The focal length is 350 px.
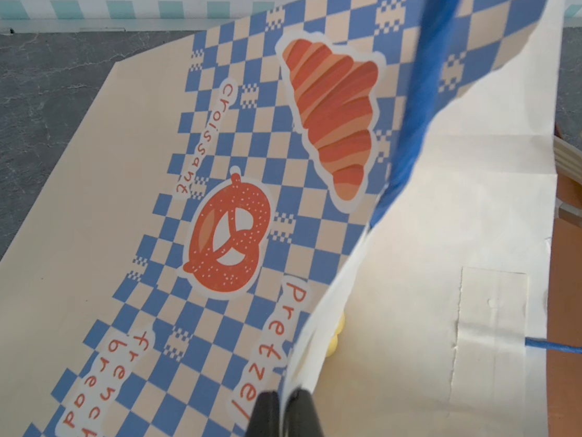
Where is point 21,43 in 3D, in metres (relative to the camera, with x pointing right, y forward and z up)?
(-0.298, 0.373, 0.180)

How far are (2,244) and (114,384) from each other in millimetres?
226

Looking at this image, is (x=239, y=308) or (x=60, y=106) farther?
(x=60, y=106)

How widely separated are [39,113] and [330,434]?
390 millimetres

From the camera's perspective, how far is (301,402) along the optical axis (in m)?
0.085

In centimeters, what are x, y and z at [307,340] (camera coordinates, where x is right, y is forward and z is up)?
(0.4, 9.4, -3.0)

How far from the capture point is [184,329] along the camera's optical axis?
166 millimetres

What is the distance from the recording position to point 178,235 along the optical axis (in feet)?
0.604

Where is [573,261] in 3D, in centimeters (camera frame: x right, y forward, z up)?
(33.9, 43.0, -4.9)

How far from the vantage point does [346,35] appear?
13.1cm

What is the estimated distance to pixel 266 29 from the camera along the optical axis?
0.159 meters

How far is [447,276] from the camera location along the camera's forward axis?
24.7 centimetres

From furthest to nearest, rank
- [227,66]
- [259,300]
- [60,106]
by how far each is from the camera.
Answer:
1. [60,106]
2. [227,66]
3. [259,300]

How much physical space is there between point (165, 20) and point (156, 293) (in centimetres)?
39.4

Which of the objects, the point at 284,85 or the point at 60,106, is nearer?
the point at 284,85

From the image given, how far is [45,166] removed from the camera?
33.7 cm

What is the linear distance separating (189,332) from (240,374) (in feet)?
0.116

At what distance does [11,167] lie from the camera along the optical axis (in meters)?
0.332

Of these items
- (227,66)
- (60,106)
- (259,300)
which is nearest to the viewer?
(259,300)

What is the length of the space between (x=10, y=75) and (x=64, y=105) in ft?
0.213

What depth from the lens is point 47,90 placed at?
1.191ft

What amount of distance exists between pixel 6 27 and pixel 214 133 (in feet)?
1.305
